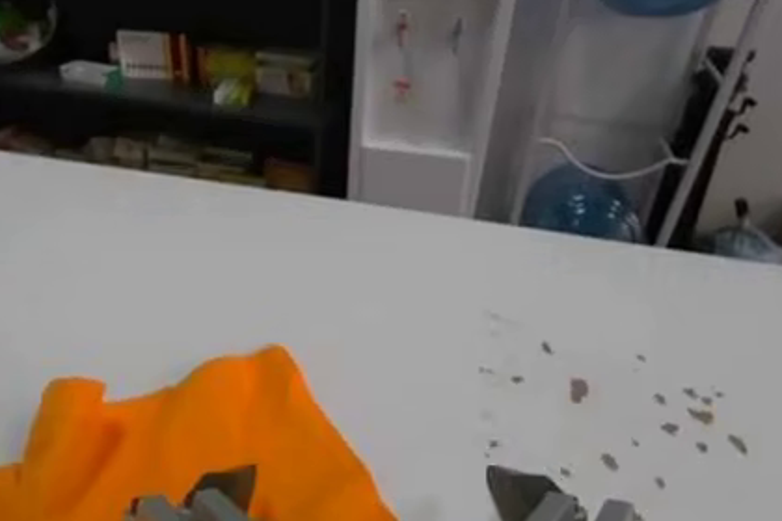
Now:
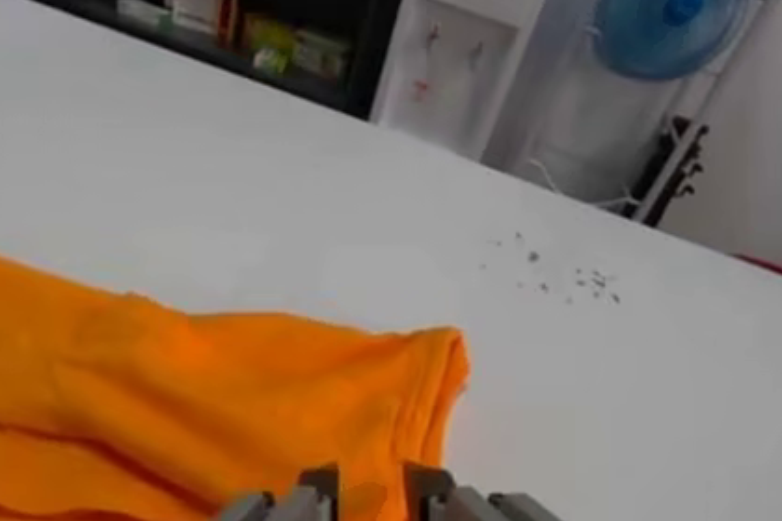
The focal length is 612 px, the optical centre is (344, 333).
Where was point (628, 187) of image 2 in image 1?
[668, 141]
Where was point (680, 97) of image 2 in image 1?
[710, 26]
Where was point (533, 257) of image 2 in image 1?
[578, 394]
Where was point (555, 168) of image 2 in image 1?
[576, 138]
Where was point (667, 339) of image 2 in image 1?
out of view
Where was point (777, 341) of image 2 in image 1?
out of view
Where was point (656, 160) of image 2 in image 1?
[696, 105]
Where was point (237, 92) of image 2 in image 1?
[99, 196]
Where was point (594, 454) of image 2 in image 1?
out of view
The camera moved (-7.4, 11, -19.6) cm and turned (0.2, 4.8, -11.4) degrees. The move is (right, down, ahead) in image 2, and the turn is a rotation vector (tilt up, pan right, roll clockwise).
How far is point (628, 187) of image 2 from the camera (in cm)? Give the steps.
Same point in image 1: (668, 141)
Lens distortion: small
Without the rotation = (668, 141) rotated by (-0.2, -4.8, 11.4) degrees = (634, 211)
Shift in y = 211 − 187 = 24 px
Pixels from centre = 211 − 333 = -122 px
Depth = (focal length × move down − pixels from centre × move ahead) ÷ shift = (612 × 11 − (-122) × (-19.6)) ÷ 24 = (6732 − 2391.2) ÷ 24 = 4340.8 ÷ 24 = 180.9 cm
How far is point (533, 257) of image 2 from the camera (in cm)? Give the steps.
Same point in image 1: (578, 394)
Lens distortion: small
Without the rotation = (578, 394) rotated by (-0.2, -4.8, 11.4) degrees = (505, 433)
Shift in y = 433 − 257 = 176 px
Pixels from centre = 433 − 333 = 100 px
Depth = (focal length × move down − pixels from centre × move ahead) ÷ shift = (612 × 11 − 100 × (-19.6)) ÷ 176 = (6732 − (-1960)) ÷ 176 = 8692 ÷ 176 = 49.4 cm
